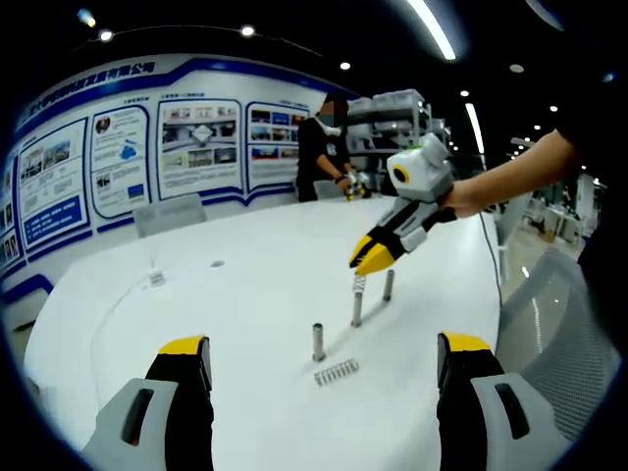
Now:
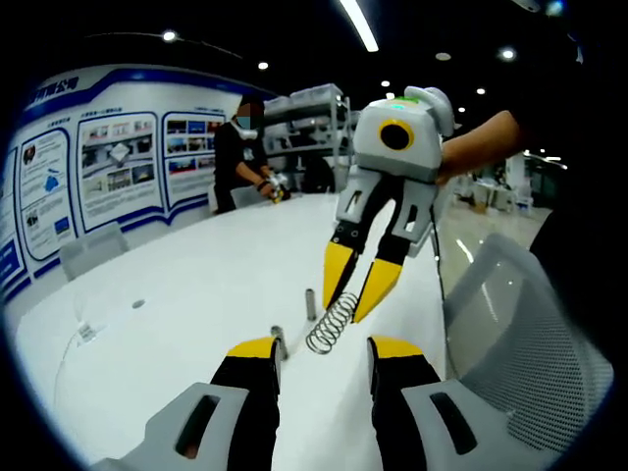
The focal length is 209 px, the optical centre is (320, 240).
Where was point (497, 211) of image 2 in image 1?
[563, 242]
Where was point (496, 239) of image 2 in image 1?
[550, 254]
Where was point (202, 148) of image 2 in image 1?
[286, 139]
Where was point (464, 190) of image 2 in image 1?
[536, 215]
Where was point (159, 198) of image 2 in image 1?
[239, 180]
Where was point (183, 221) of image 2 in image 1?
[262, 204]
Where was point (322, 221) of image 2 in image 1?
hidden
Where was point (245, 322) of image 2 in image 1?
[322, 293]
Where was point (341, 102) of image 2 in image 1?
[423, 109]
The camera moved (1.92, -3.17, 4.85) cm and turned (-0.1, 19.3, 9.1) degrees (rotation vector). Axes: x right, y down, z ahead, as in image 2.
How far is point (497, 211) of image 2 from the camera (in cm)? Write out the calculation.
Match in image 1: (563, 242)
Lens distortion: too large to triangulate
Depth ≈ 373.6 cm
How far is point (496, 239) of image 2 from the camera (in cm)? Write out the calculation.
Match in image 1: (550, 254)
Lens distortion: too large to triangulate
Depth ≈ 25.4 cm
